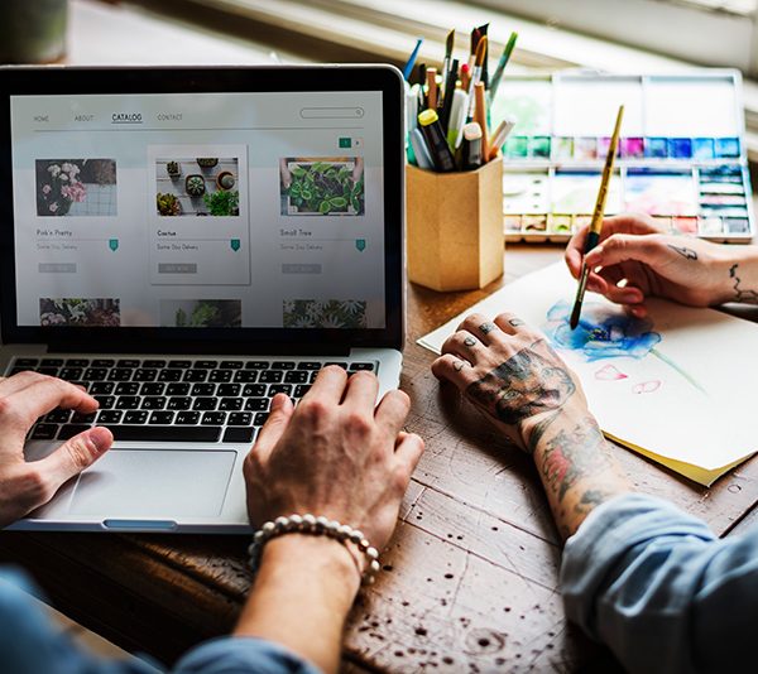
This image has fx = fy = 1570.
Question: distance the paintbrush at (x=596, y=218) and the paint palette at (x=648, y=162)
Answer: 0.14 meters

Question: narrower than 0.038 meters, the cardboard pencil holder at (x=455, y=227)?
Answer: no

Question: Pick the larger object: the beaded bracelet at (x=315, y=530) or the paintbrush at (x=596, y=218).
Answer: the paintbrush

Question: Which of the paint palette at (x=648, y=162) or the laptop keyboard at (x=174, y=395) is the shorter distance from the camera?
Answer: the laptop keyboard

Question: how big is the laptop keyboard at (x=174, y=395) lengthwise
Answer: 0.27 meters

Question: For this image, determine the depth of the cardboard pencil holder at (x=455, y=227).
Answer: 1.28 meters

